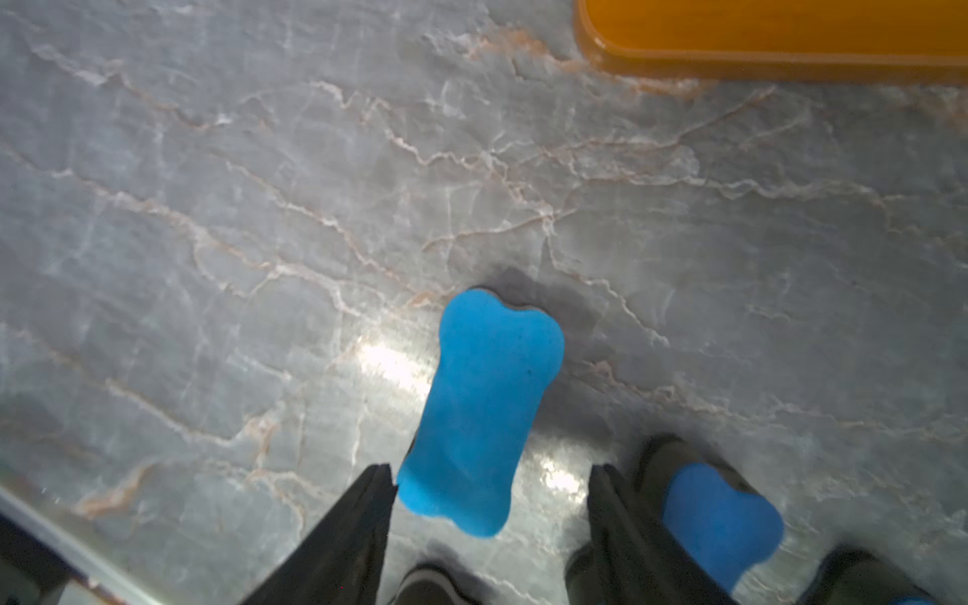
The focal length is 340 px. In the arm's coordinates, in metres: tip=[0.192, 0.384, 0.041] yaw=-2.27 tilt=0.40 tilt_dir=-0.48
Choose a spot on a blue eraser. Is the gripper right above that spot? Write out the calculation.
Blue eraser: pixel (487, 408)
Where the gripper would land: (490, 473)
Offset right in the picture ≈ -0.001 m
Offset up in the picture ≈ 0.018 m
Picture right, in the arm's axes = (cos(yaw), sin(yaw)) = (cos(-2.27), sin(-2.27)) = (-0.644, -0.765)
Picture up, in the arm's axes = (-sin(yaw), cos(yaw)) = (0.765, -0.644)
Move = offset right * picture right + offset up * picture up = -0.001 * (-0.644, -0.765) + 0.018 * (0.765, -0.644) = (0.014, -0.011) m
Target = tip + move = (0.192, 0.384) + (0.014, -0.011) = (0.206, 0.373) m
Length of the move = sqrt(0.014^2 + (-0.011)^2) = 0.018 m
Lined up (within 0.02 m)? 0.018 < 0.02, so yes
